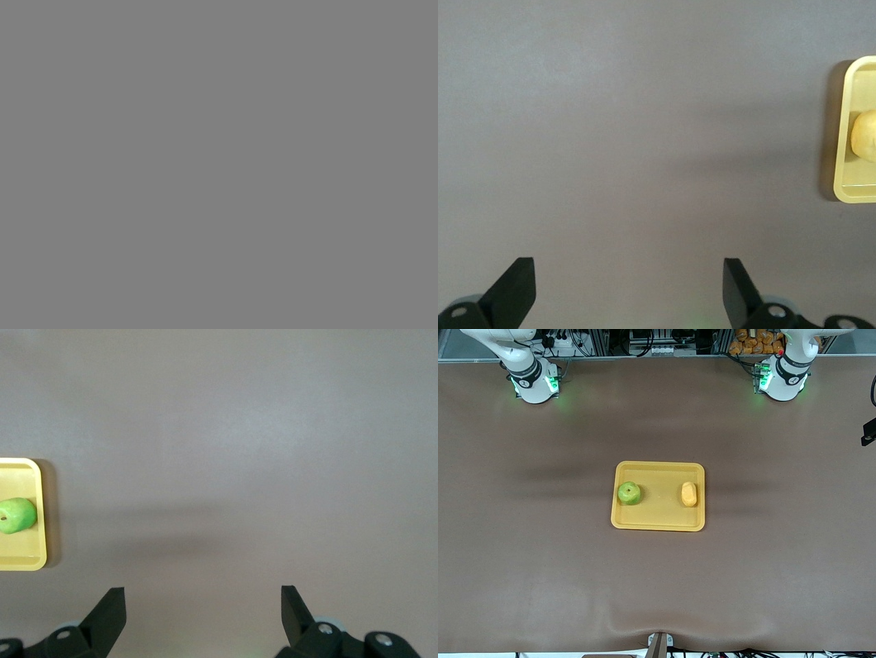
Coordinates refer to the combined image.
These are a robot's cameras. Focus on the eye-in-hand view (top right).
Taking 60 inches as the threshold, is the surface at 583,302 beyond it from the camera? No
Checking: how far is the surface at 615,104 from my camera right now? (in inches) Its depth is about 22.7 inches.
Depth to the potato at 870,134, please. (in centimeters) Around 54.8 centimeters.
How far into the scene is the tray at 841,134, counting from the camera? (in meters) The camera is 0.569 meters from the tray at 841,134.
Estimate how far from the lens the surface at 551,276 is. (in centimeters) 66.3 centimeters.
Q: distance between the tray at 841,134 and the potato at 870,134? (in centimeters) They're about 4.4 centimeters apart.
